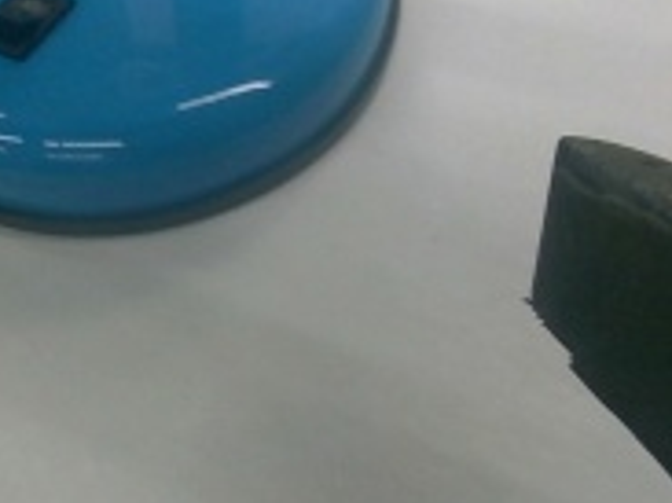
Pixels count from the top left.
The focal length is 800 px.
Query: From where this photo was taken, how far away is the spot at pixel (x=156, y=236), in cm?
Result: The camera is 17.0 cm from the spot at pixel (x=156, y=236).
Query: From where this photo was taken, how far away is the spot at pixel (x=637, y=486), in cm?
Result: The camera is 15.2 cm from the spot at pixel (x=637, y=486).
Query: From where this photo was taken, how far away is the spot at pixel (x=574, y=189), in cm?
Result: The camera is 9.7 cm from the spot at pixel (x=574, y=189).
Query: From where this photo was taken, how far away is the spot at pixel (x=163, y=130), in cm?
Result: The camera is 15.9 cm from the spot at pixel (x=163, y=130).
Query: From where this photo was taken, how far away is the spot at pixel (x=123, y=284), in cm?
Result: The camera is 16.4 cm from the spot at pixel (x=123, y=284).
